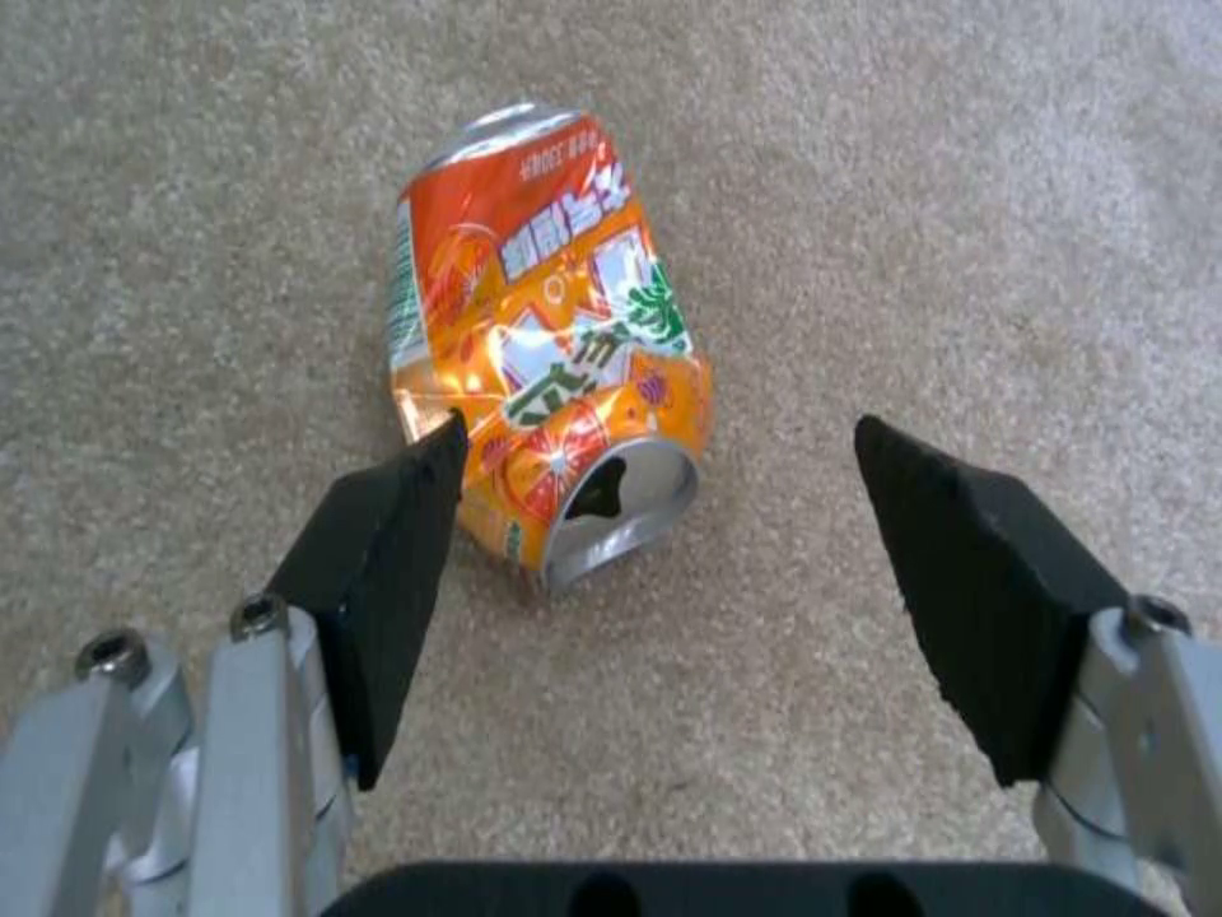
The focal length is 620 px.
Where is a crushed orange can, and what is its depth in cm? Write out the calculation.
Position in the image: (547, 344)
Edge pixels: (396, 404), (672, 287)
Apparent size = √((672 - 396)² + (404 - 287)²) = 300 px
Real size ≈ 8.5 cm
Depth = focal length × real size / apparent size = 620 × 8.5 / 300 = 17.6 cm
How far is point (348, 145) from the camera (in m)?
0.219
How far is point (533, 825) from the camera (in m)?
0.178
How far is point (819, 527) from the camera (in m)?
0.221
